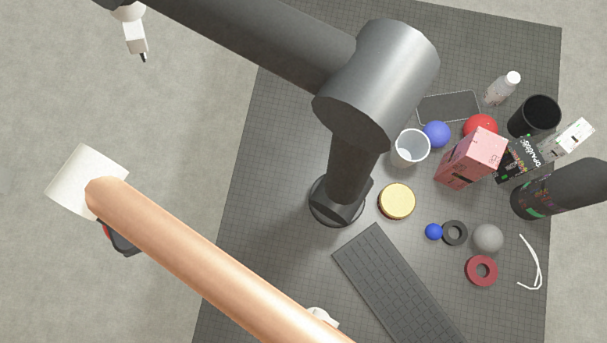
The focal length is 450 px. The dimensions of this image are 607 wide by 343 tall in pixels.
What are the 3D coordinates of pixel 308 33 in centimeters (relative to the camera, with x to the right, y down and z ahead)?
(0.6, -14.8, 48.0)

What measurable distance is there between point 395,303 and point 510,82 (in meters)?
0.56

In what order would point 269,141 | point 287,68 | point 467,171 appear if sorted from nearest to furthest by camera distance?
point 287,68 < point 467,171 < point 269,141

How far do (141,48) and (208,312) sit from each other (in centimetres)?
57.1

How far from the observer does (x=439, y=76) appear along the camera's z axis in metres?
1.16

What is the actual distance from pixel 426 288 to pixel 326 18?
71.9 cm

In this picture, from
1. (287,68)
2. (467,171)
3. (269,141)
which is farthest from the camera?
(269,141)

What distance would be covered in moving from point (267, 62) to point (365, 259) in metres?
0.63

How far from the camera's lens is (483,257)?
102.5cm

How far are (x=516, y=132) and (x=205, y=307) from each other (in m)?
0.83

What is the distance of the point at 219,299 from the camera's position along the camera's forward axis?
366mm

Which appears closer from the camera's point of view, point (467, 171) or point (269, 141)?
point (467, 171)

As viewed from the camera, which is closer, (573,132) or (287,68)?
(287,68)

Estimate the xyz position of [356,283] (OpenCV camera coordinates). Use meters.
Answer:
(0.118, 0.249, 1.003)

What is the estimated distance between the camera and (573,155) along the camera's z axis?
2026 millimetres

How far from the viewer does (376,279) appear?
1007 mm

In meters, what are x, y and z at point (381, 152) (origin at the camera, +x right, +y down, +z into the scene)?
(0.085, -0.021, 0.495)

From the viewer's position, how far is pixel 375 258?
1019 millimetres

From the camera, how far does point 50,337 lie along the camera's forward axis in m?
1.74

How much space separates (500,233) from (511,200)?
0.379 ft

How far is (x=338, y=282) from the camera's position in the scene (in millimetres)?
1015

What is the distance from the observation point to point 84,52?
2.05 meters
